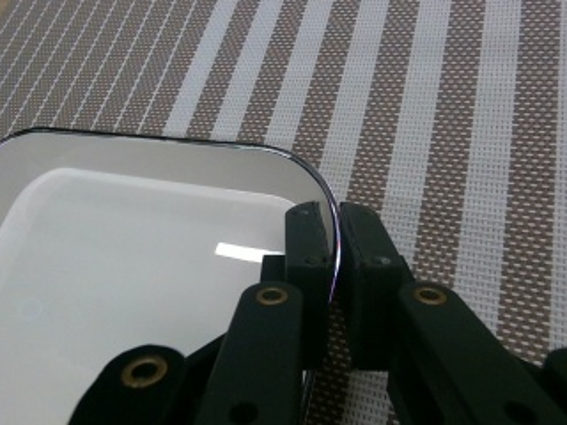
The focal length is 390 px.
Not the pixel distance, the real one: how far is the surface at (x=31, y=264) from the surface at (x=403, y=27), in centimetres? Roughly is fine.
The surface at (x=403, y=27) lies at a distance from the surface at (x=31, y=264) of about 16 cm.
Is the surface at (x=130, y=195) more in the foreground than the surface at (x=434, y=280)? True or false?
False
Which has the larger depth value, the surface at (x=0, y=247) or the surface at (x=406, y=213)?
Comparing the surface at (x=406, y=213) and the surface at (x=0, y=247), the more distant object is the surface at (x=0, y=247).
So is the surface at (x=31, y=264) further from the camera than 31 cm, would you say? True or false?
False
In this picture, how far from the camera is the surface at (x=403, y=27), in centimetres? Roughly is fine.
The range from the camera to the surface at (x=403, y=27) is 14 cm.
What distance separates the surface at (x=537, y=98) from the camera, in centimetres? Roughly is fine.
The surface at (x=537, y=98) has a depth from the camera of 11 cm.
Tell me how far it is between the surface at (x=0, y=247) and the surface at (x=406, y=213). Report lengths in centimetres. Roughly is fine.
Measured in 3D, the distance from the surface at (x=0, y=247) to the surface at (x=406, y=213) is 15 cm.
